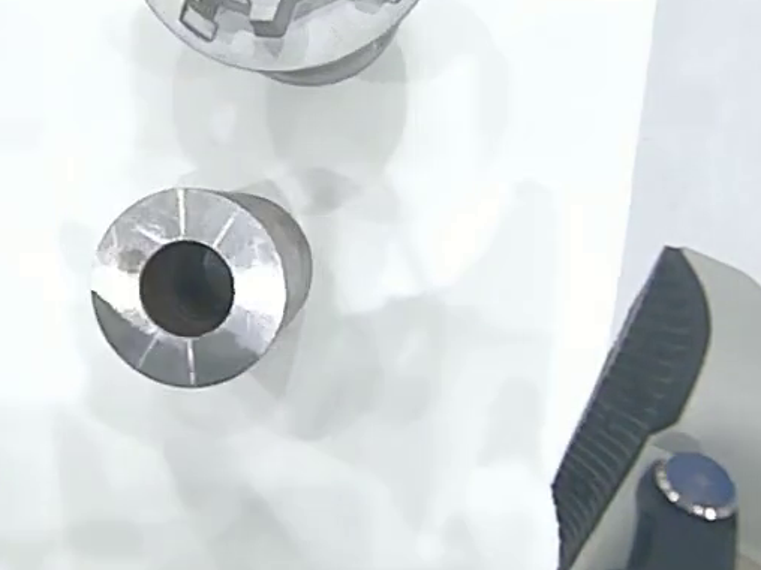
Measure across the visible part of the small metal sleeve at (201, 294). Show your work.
Real span ~ 3.8 cm
Opposite edges: (201, 189), (201, 386)
Span in pixels = 386 - 189 = 197 px
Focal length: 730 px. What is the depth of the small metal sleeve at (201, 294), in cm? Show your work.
Depth = focal length * real span / span in pixels = 730 * 3.8 / 197 = 14.1 cm
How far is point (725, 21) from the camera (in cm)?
69.8
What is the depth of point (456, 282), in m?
0.183
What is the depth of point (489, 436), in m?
0.183
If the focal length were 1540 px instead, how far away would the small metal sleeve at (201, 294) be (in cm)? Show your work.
Depth = focal length * real span / span in pixels = 1540 * 3.8 / 197 = 29.7 cm
